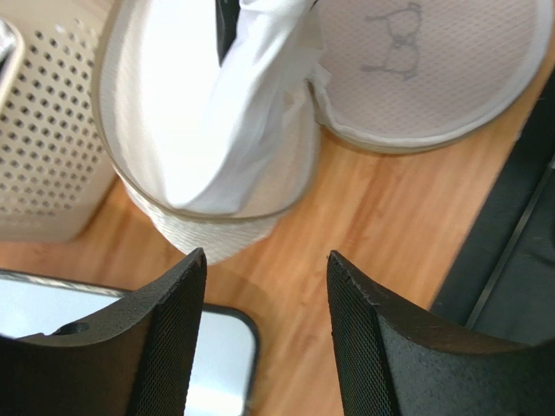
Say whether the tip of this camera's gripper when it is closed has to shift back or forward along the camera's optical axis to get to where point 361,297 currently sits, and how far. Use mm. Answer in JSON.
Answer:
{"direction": "back", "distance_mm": 52}

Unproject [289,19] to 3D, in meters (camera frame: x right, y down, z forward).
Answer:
(0.004, -0.061, 0.123)

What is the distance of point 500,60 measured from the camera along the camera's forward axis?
242 millimetres

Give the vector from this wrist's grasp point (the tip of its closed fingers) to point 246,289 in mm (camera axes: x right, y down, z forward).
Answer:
(-20, 44, 146)

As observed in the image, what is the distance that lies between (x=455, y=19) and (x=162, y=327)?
0.273 metres

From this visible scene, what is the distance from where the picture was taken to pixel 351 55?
283 mm

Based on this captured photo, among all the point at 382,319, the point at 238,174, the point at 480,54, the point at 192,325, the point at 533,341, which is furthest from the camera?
the point at 480,54

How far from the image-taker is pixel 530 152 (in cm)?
23.0

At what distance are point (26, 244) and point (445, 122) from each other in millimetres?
439

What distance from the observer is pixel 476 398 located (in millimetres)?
49

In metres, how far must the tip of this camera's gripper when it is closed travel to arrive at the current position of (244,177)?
0.038

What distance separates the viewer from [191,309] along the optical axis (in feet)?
0.378

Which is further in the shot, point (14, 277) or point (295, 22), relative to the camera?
point (14, 277)

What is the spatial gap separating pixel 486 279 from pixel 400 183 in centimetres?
8.0

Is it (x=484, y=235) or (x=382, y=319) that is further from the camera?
(x=484, y=235)

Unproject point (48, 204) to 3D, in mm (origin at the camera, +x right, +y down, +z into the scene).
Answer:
(-199, -3, 318)

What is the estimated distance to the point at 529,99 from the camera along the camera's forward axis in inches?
9.15

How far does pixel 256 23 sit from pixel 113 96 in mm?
112

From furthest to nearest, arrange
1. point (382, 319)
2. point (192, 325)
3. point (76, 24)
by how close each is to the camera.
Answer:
1. point (76, 24)
2. point (192, 325)
3. point (382, 319)

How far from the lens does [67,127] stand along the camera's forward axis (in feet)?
0.952

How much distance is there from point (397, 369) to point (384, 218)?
20.0cm

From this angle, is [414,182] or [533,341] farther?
[414,182]

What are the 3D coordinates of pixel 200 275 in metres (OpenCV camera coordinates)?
(-0.027, 0.024, 0.130)

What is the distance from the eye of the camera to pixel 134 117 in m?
0.196

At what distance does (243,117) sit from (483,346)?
106 mm

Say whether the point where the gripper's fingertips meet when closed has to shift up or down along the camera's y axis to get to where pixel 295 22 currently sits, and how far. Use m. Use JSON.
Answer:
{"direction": "up", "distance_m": 0.082}

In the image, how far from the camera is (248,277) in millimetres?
296
